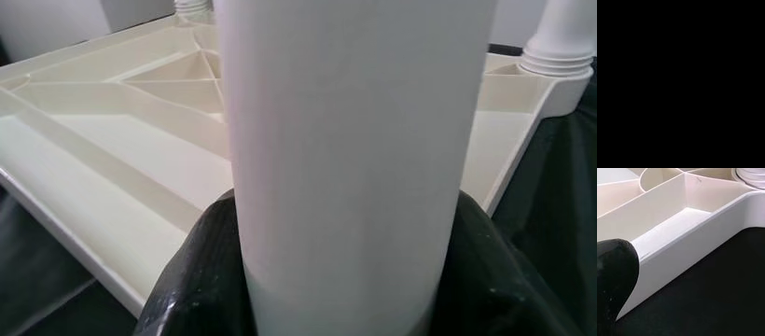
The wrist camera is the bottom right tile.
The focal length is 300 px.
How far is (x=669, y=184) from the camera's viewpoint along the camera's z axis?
19.1cm

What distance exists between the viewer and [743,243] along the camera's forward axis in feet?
0.61

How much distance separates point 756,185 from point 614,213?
3.49 inches

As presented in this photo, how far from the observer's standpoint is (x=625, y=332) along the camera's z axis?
15.2 centimetres

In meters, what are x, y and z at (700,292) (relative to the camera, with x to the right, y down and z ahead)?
(0.011, 0.022, 0.164)

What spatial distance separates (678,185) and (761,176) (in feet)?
0.18

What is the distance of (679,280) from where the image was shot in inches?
6.75

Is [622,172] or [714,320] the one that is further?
[622,172]

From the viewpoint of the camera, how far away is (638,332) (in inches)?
5.95

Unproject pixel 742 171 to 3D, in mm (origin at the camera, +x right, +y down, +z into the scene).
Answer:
(40, -52, 183)

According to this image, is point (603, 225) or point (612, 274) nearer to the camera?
point (612, 274)

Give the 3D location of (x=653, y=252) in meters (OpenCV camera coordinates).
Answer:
(-0.014, 0.000, 0.147)

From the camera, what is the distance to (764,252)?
0.584 ft

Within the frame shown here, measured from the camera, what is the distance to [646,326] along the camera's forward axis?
0.502 feet

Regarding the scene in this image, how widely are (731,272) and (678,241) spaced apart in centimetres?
3.9

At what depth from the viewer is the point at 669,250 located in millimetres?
153

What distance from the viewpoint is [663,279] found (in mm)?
165

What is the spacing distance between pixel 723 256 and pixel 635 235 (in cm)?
5.8

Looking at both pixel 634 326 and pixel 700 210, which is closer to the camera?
pixel 634 326

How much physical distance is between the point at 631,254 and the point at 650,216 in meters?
0.10

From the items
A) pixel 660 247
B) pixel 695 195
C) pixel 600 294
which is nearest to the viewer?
pixel 600 294

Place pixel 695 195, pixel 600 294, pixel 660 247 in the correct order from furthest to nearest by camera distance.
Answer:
pixel 695 195 → pixel 660 247 → pixel 600 294

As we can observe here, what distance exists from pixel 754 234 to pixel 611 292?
0.13m
